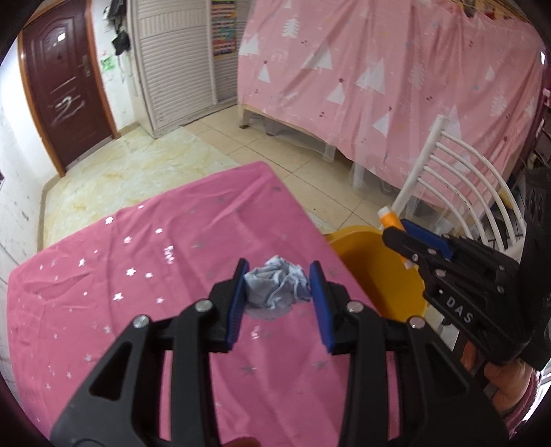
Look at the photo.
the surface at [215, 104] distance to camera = 2.0 meters
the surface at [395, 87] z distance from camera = 0.9 meters
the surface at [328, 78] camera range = 1.1 meters
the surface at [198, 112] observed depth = 2.0 meters
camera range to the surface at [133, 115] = 1.8 meters
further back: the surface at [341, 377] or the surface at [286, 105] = the surface at [286, 105]
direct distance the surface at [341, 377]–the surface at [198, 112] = 2.4 meters
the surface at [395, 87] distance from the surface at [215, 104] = 1.9 meters
